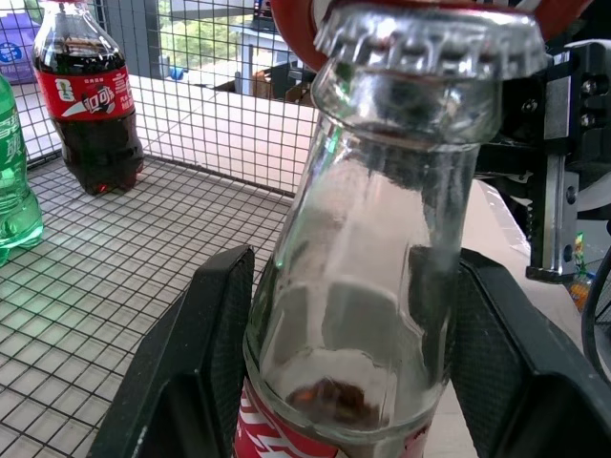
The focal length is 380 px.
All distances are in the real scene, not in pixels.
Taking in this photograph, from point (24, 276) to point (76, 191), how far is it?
0.104 meters

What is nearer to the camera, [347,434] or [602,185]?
[347,434]

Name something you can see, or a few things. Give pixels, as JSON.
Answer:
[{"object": "metal crown cap", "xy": [430, 44]}]

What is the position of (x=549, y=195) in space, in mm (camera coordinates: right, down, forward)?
(82, -12, 125)

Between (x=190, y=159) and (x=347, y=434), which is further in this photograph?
(x=190, y=159)

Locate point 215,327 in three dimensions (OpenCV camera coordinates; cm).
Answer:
(-1.6, 1.7, 6.5)

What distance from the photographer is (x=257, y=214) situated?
12.51 inches

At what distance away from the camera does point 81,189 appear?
1.052 ft

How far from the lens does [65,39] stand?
0.255 m

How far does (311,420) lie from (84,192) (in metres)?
0.316

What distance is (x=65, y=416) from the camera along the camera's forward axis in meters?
0.168

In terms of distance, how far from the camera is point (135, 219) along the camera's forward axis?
0.966ft

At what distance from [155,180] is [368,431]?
0.323 meters

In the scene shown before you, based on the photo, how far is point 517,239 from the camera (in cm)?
33.0

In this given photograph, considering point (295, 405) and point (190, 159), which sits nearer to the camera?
point (295, 405)

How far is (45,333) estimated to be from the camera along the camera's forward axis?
20.3 cm

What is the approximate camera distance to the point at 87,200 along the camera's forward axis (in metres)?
0.307

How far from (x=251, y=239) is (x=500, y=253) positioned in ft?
0.670
